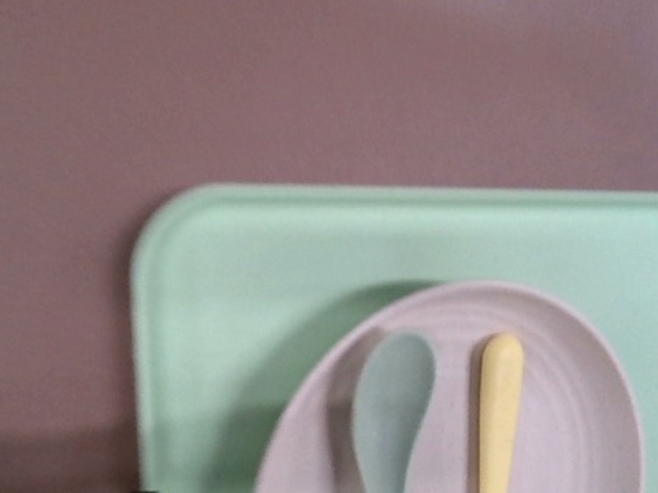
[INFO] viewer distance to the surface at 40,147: 219 mm
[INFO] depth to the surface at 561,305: 280 mm
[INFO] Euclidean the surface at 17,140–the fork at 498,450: 225 mm
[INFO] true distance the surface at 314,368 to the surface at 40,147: 123 mm
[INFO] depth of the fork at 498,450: 272 mm
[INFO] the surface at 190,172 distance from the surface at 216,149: 14 mm
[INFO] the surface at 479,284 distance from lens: 262 mm
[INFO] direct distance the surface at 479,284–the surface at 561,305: 46 mm
